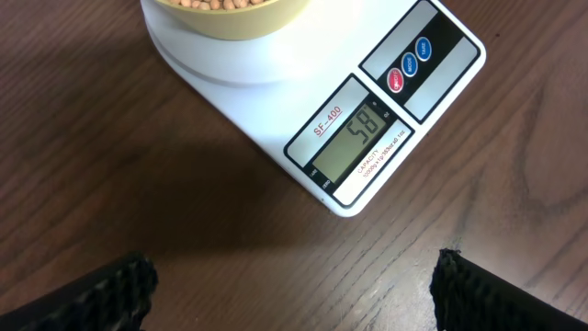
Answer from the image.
left or right of the jaws: the small round pale yellow bowl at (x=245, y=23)
left
left or right of the jaws: the display
right
left or right of the jaws: the scale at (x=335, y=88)
right
Teleop check — nudging the hand 20 centimetres forward, would it still be short of the scale?
no
Quick check: fingertips to the display, along the approach axis, how far? Round it. Don't use digits.
eleven centimetres
How far does the TCP still need to travel forward to reach the level of the small round pale yellow bowl? Round it. Don't use digits.
nine centimetres
The small round pale yellow bowl relative to the end effector axis, up/down, as seen from the wrist camera? Round it. Don't use digits.
seven centimetres up
